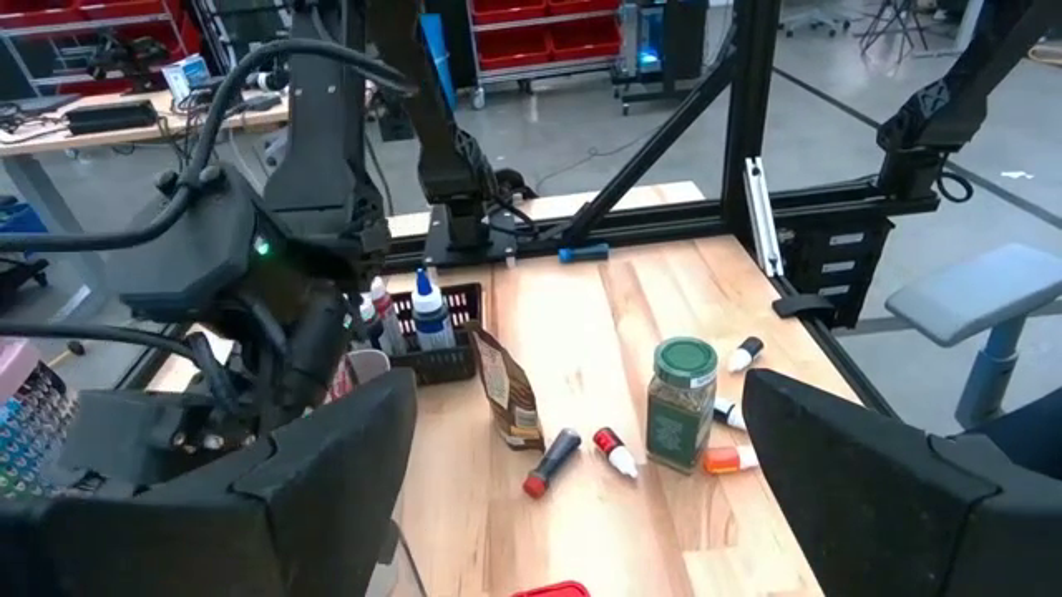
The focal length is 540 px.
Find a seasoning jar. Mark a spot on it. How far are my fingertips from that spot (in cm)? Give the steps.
Where the fingertips would meet: at (585, 397), depth ≈ 11.0 cm
Seasoning jar: at (684, 359), depth ≈ 39.3 cm
Ahead = object depth - fingertip depth = 39.3 - 11.0 = 28.3 cm
Right of the fingertips ≈ 9.9 cm
Down from the fingertips ≈ 2.2 cm
Straight-line distance = sqrt(ahead^2 + right^2 + down^2) = sqrt(28.3^2 + 9.9^2 + 2.2^2) = 30.1 cm
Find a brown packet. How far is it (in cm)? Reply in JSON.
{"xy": [506, 387], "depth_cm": 44.1}
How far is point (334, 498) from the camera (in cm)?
7.4
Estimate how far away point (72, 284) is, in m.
2.553
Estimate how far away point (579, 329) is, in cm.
60.2
